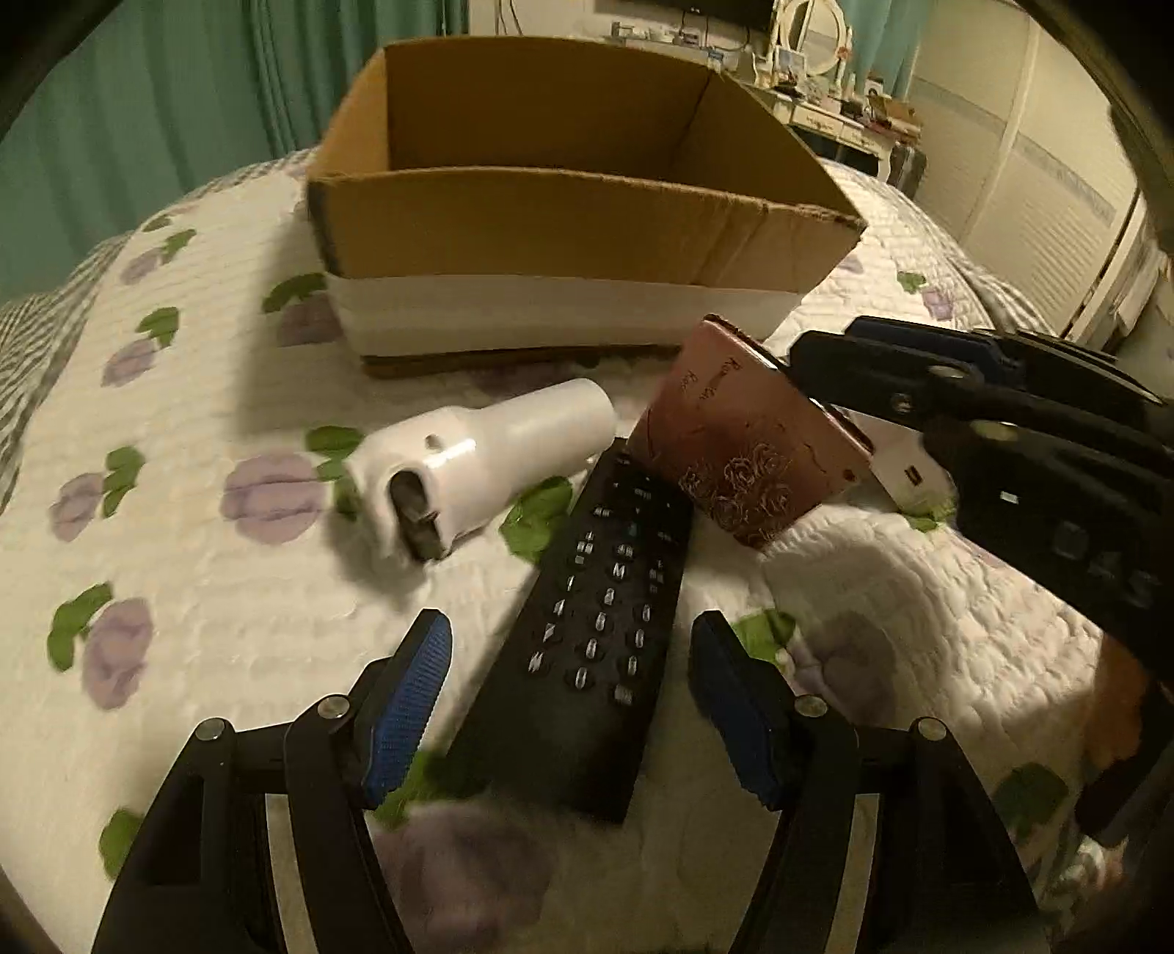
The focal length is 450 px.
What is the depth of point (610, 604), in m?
0.12
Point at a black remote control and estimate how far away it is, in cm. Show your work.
Location: (594, 632)
Edge pixels: (521, 609), (667, 649)
Apparent size = √((667 − 521)² + (649 − 609)²) = 151 px
Physical size ≈ 4.1 cm
Depth = focal length × physical size / apparent size = 450 × 4.1 / 151 = 12.2 cm
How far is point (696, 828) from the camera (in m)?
0.09
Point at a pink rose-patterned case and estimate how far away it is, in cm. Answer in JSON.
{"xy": [740, 448], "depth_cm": 12.9}
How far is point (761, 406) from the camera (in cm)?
11.6
